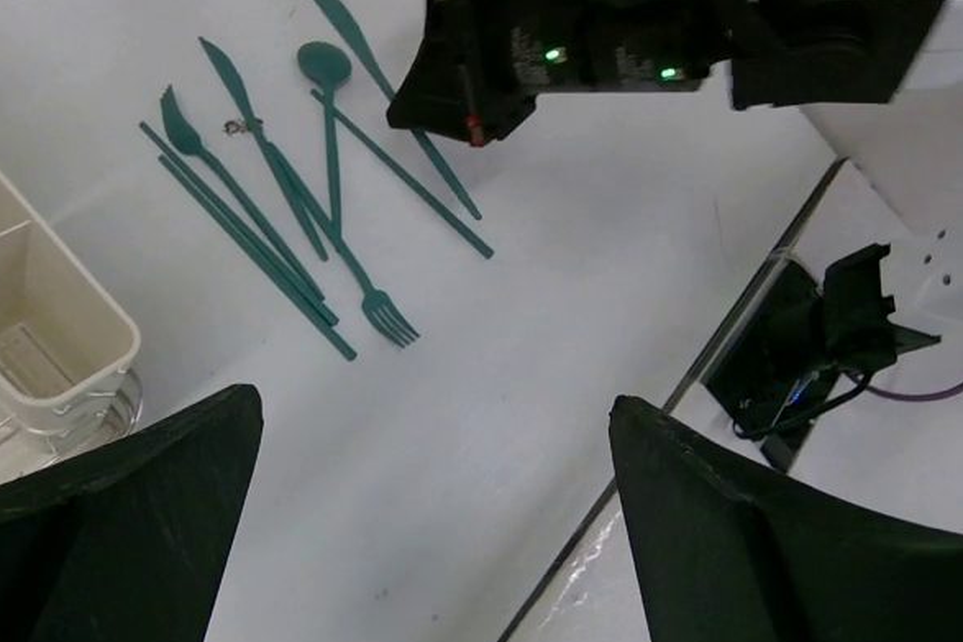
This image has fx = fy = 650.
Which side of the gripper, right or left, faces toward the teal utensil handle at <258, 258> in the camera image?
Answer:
left
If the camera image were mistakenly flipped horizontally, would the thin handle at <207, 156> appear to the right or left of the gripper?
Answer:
right
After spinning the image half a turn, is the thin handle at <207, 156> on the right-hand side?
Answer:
yes
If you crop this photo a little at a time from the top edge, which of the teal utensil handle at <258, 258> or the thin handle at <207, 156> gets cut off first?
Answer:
the thin handle
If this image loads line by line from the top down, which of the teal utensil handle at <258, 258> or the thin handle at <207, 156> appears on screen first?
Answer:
the thin handle
